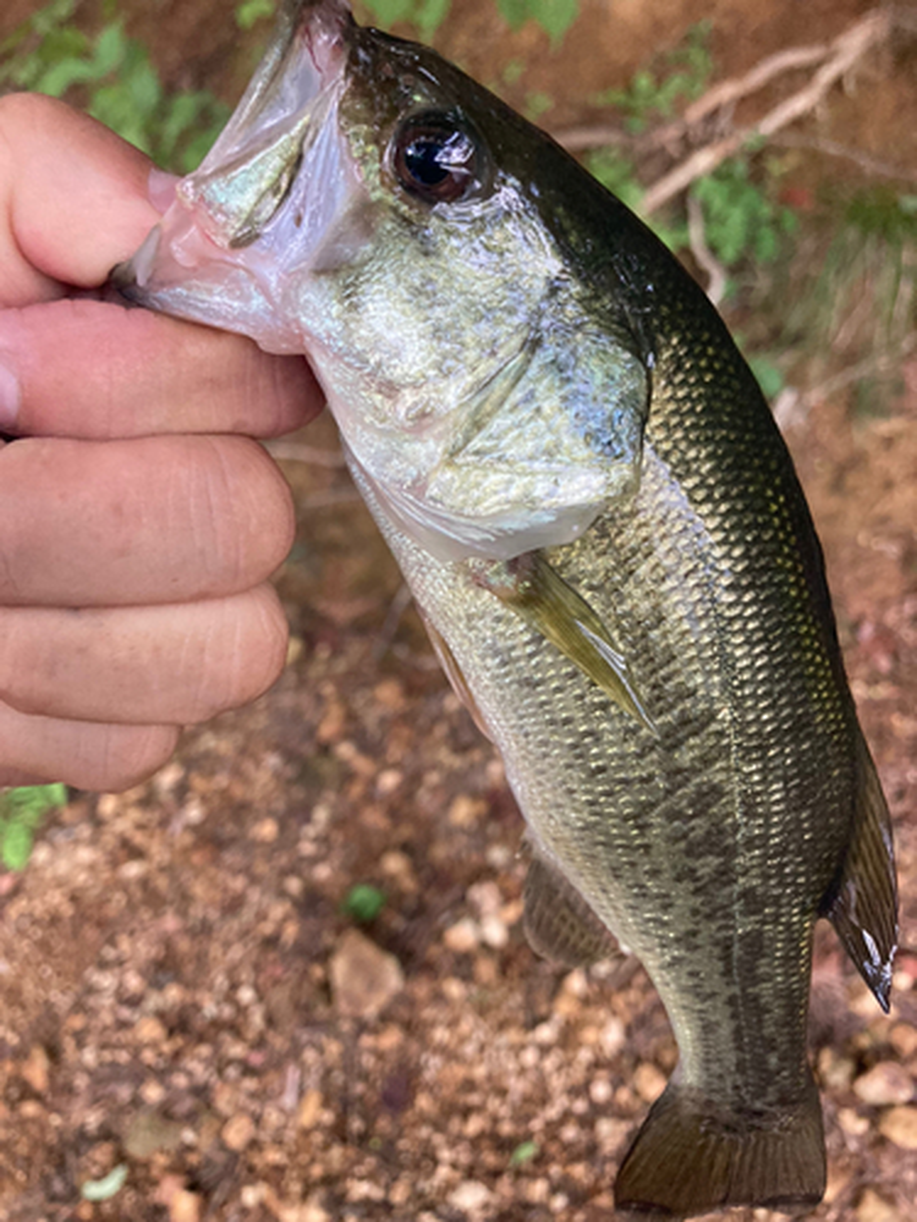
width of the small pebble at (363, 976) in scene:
2.4 cm
